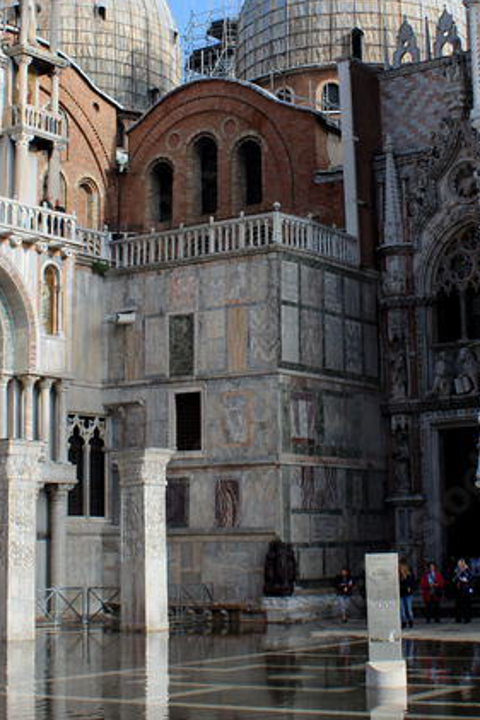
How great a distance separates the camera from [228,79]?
35.5m

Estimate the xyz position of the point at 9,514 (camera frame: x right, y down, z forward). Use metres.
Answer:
(-3.39, 2.26, 21.08)

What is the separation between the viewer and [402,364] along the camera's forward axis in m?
31.8

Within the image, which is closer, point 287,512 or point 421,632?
point 421,632

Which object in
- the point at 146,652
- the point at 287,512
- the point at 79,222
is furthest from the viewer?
the point at 79,222

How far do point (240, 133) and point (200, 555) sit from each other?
11.6m

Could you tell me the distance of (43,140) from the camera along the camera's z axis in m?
31.5

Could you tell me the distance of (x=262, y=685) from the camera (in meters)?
15.7

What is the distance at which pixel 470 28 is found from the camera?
87.8ft

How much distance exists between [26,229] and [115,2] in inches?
883

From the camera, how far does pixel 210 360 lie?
29.2m

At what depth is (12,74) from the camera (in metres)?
31.3

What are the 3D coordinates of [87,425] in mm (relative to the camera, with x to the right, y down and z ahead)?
(-3233, 1383, 30367)

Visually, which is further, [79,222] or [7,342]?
[79,222]

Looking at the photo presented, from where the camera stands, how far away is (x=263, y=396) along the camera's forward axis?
2825 cm

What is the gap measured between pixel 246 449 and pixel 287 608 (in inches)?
129

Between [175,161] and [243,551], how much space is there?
12.3 m

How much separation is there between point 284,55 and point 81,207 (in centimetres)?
1117

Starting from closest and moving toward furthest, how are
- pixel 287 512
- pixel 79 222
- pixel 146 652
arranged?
1. pixel 146 652
2. pixel 287 512
3. pixel 79 222

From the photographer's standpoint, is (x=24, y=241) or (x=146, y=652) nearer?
(x=146, y=652)

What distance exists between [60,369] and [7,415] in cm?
151

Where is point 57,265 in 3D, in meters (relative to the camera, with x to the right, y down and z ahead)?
(-3.82, -1.99, 29.60)

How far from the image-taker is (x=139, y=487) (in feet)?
74.8
